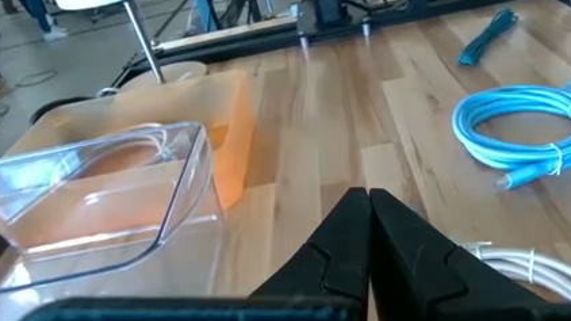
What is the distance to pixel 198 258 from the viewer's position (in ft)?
1.280

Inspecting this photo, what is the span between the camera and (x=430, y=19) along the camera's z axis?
2.379ft

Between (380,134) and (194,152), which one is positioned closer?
(194,152)

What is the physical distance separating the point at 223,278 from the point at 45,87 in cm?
406.2

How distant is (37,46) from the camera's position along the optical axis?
505.1cm

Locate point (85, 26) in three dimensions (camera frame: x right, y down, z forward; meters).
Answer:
(-2.235, -1.518, 5.118)

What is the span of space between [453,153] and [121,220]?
327 millimetres

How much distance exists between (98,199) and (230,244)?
13.3 cm

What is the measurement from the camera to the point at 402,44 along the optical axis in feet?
2.203

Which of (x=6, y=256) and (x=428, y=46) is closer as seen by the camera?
(x=6, y=256)

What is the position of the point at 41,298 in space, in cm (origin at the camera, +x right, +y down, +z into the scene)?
(-20.6, 11.7, 40.0)

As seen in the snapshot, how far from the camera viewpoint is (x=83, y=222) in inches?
17.33

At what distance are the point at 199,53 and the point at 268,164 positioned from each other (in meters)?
0.405

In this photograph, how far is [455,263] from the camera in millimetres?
66

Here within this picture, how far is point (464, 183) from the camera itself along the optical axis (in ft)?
1.238

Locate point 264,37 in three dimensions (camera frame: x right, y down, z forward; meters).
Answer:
(-0.037, -0.226, 0.803)

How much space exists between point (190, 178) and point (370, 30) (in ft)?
1.763

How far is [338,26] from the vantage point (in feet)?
2.444

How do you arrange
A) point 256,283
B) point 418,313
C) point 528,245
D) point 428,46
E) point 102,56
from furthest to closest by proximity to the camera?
1. point 102,56
2. point 428,46
3. point 256,283
4. point 528,245
5. point 418,313

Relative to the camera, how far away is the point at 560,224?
31.4cm

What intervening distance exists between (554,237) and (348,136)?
0.239m

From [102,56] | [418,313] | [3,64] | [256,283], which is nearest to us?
[418,313]

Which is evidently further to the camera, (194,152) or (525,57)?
(525,57)
